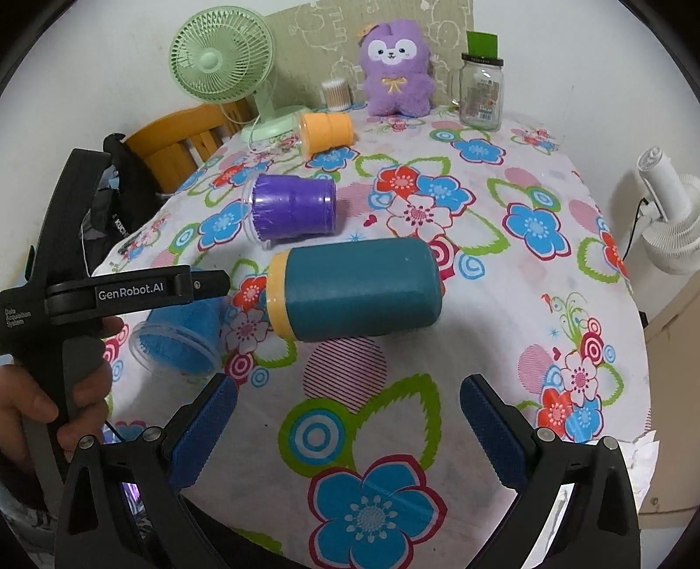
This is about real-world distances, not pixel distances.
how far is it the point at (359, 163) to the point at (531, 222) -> It comes to 23.1 centimeters.
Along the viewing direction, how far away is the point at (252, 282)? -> Estimated at 24.6 centimeters.
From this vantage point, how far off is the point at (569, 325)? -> Somewhere near 16.5 centimeters.
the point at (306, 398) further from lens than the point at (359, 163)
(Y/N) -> N.
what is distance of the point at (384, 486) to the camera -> Around 13.7 centimeters.
